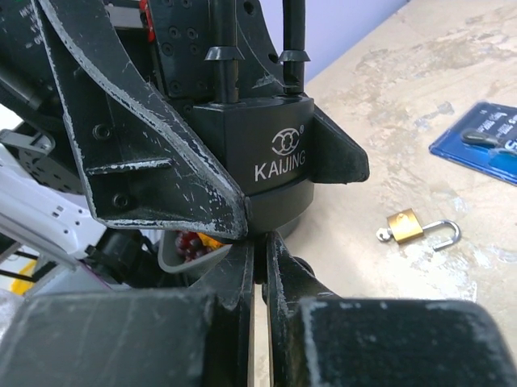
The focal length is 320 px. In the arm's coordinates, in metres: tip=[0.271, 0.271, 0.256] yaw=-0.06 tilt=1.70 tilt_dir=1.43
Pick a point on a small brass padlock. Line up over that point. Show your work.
Small brass padlock: at (405, 229)
Spot straight below the gripper: (261, 236)
Gap right in the image ≈ 0.058 m
Gap up in the image ≈ 0.151 m
Image right, in the arm's axes = (cos(yaw), sin(yaw)) = (cos(-0.06), sin(-0.06)) = (0.998, -0.060)
Image up, in the arm's axes = (-sin(yaw), cos(yaw)) = (0.060, 0.998)
Move = gap right * image right + gap up * image up = 0.058 * (0.998, -0.060) + 0.151 * (0.060, 0.998) = (0.067, 0.147) m
New position = tip + move = (0.271, 0.271) + (0.067, 0.147) = (0.338, 0.418) m
Distance to move = sqrt(0.067^2 + 0.147^2) = 0.162 m
Lined up already (within 0.02 m)? 0.162 >= 0.02, so no
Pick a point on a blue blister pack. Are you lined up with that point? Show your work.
Blue blister pack: at (480, 143)
Spot straight below the gripper: (261, 236)
Gap right in the image ≈ 0.178 m
Gap up in the image ≈ 0.231 m
Image right, in the arm's axes = (cos(yaw), sin(yaw)) = (cos(-0.06), sin(-0.06)) = (0.998, -0.060)
Image up, in the arm's axes = (-sin(yaw), cos(yaw)) = (0.060, 0.998)
Move = gap right * image right + gap up * image up = 0.178 * (0.998, -0.060) + 0.231 * (0.060, 0.998) = (0.192, 0.220) m
New position = tip + move = (0.271, 0.271) + (0.192, 0.220) = (0.463, 0.491) m
Distance to move = sqrt(0.192^2 + 0.220^2) = 0.292 m
Lined up (within 0.02 m)? 0.292 >= 0.02, so no
